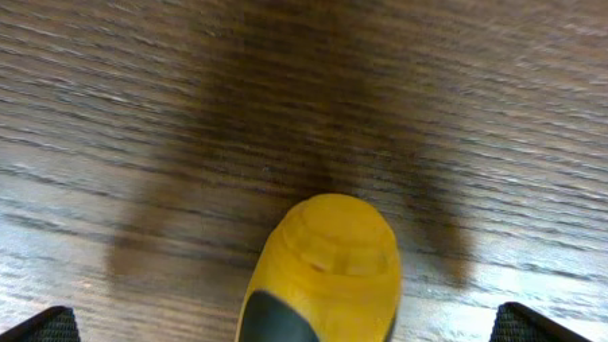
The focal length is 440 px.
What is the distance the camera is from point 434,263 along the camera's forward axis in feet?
0.34

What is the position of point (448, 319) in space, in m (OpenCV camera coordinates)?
(0.036, 0.037, 0.110)

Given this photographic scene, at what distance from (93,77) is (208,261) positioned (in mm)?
48

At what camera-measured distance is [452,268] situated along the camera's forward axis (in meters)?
0.11

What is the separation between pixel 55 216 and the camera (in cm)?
9.8

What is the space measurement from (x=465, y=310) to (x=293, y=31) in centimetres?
7.9

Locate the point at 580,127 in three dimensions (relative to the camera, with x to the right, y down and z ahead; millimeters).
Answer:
(59, -9, 95)

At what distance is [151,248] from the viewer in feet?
0.33

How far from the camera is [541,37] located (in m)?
0.09

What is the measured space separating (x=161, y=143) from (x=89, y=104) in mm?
17

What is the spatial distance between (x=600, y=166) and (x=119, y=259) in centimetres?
11.2

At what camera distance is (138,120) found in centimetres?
9.1

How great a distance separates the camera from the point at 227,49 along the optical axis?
8.7 cm

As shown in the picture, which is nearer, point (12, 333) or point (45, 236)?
point (12, 333)

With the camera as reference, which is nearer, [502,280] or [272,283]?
[272,283]

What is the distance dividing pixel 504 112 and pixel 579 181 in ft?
0.08

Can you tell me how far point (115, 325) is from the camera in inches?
4.27

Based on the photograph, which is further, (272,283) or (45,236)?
(45,236)

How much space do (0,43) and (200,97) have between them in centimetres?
4.1

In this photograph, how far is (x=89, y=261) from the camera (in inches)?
4.02

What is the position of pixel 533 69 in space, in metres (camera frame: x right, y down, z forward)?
(0.047, -0.021, 0.090)
